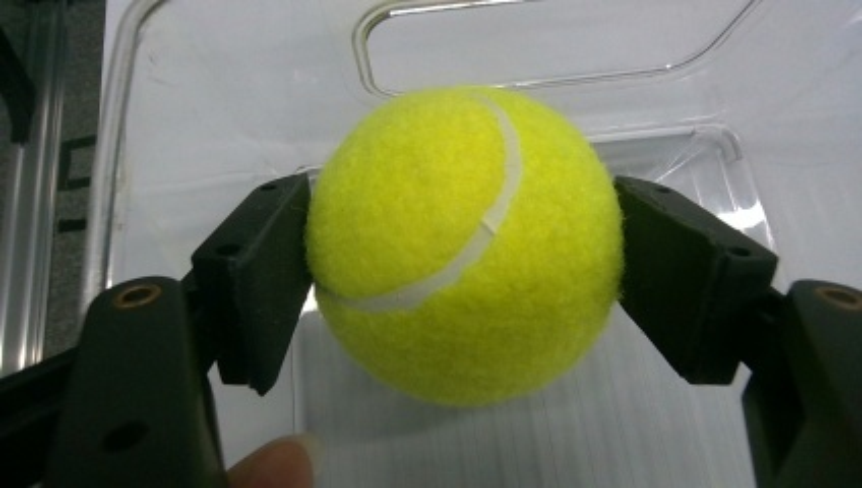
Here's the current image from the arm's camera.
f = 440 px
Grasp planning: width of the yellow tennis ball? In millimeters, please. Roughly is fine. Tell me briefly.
Probably around 68 millimetres.
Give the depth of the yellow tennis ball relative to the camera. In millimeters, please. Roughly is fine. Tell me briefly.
78 millimetres.
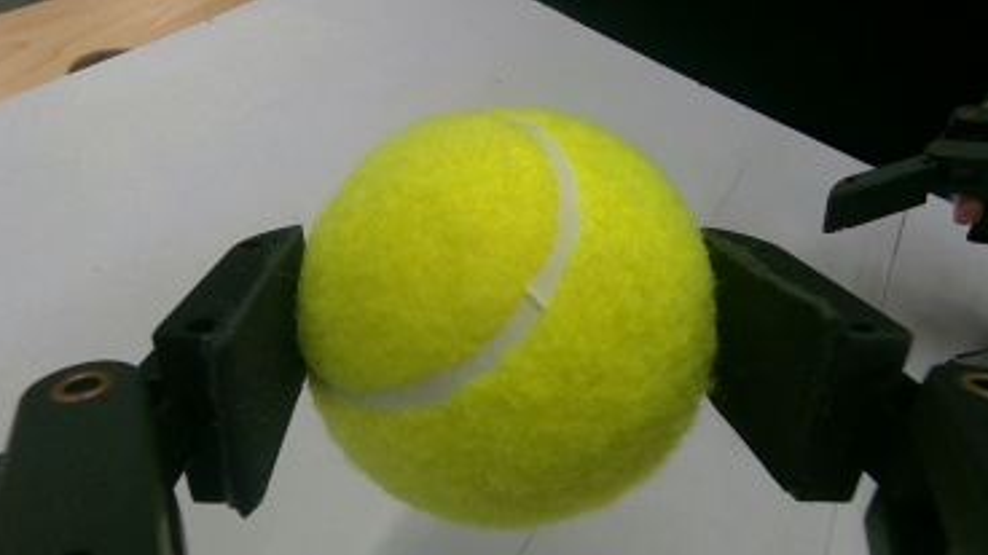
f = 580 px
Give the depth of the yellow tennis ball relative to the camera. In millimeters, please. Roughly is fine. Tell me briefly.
79 millimetres.
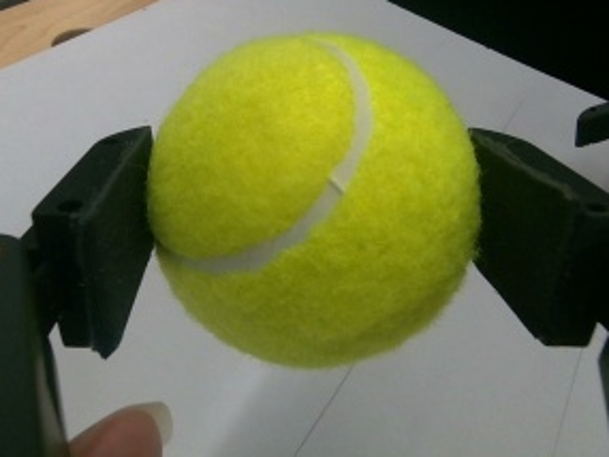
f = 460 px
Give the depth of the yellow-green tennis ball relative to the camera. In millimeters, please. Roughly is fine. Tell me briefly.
79 millimetres.
